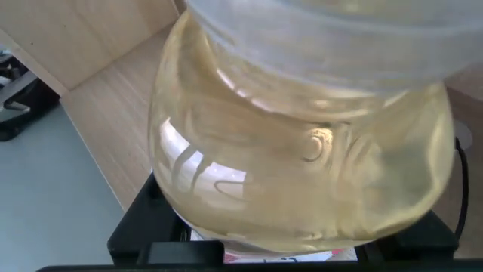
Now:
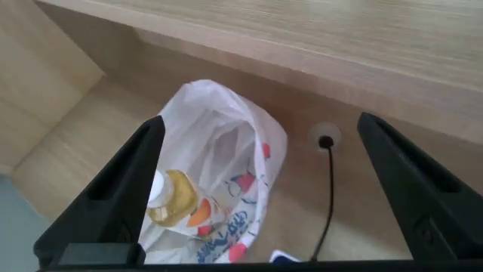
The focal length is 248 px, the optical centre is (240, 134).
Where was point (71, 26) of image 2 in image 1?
out of view
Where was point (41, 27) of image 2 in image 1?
out of view
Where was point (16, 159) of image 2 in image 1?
[72, 82]
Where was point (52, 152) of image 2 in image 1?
[110, 83]
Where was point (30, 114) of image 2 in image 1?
[98, 38]
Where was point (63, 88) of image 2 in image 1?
[136, 21]
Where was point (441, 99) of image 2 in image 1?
out of view
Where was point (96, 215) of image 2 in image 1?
on the gripper
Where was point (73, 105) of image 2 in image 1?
[140, 43]
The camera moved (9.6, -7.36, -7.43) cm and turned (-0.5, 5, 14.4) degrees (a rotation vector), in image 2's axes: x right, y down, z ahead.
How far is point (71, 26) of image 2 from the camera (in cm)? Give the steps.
In image 1: out of view, so can't triangulate
Depth ≈ 54.5 cm
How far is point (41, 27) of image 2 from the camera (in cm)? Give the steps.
In image 1: out of view, so can't triangulate
Depth ≈ 51.9 cm
